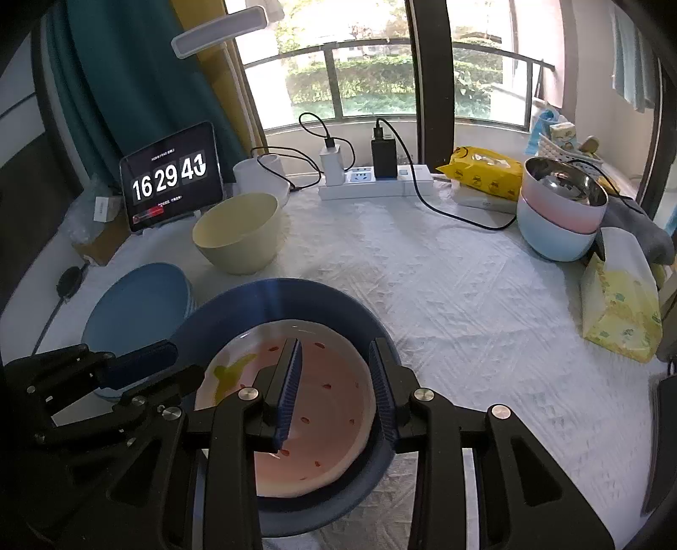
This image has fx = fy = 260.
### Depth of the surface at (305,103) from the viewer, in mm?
approximately 1631 mm

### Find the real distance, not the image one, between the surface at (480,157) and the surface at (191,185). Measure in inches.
approximately 20.3 in

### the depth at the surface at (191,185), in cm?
approximately 43.1 cm

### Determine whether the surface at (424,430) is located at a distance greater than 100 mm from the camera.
no

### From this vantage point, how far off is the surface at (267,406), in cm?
approximately 7.2 cm

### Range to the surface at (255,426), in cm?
approximately 6.5 cm

